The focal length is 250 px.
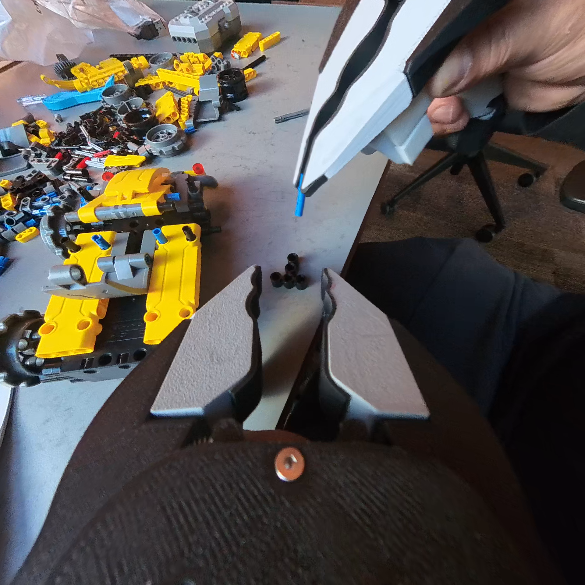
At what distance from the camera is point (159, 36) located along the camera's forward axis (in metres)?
0.39

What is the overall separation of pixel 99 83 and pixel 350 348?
42.7 centimetres

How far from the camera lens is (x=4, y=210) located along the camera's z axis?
0.21 metres

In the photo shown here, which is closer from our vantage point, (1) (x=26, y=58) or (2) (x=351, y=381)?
(2) (x=351, y=381)

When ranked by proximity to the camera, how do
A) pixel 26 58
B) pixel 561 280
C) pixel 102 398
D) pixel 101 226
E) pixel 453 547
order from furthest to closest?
pixel 561 280 > pixel 26 58 > pixel 101 226 > pixel 102 398 > pixel 453 547

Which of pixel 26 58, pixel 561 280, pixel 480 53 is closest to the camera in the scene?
pixel 480 53

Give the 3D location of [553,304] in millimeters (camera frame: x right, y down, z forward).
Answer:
(242, 11, 227)

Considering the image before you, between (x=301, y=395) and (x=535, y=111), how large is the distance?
23.7cm

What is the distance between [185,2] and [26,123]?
40.9cm

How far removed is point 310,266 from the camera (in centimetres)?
16.8

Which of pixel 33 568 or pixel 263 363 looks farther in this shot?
pixel 263 363

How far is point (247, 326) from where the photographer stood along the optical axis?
9.0cm

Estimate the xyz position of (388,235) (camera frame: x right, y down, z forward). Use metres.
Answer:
(0.393, -0.234, 1.001)

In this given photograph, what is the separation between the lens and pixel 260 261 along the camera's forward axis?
17.4 centimetres

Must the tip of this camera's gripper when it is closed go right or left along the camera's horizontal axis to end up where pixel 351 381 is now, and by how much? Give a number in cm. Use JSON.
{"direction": "right", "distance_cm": 1.7}

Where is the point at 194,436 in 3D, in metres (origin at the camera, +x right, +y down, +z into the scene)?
(-0.024, 0.035, 0.060)

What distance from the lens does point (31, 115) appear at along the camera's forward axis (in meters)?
0.29

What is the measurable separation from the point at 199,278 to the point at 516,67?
200mm

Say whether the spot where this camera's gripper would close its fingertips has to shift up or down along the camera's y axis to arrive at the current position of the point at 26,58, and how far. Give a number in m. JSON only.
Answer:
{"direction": "up", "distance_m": 0.287}

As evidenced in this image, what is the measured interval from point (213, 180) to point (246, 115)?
0.13 m

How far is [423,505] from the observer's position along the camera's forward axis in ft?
0.14

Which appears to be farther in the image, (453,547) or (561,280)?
(561,280)

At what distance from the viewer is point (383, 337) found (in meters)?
0.09

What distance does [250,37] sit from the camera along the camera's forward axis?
1.121ft

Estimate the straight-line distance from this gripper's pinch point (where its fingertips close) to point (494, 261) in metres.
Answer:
0.26

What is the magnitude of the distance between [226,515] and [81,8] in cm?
60.7

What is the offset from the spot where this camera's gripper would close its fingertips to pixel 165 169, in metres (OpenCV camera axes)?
(-0.089, -0.072, 0.021)
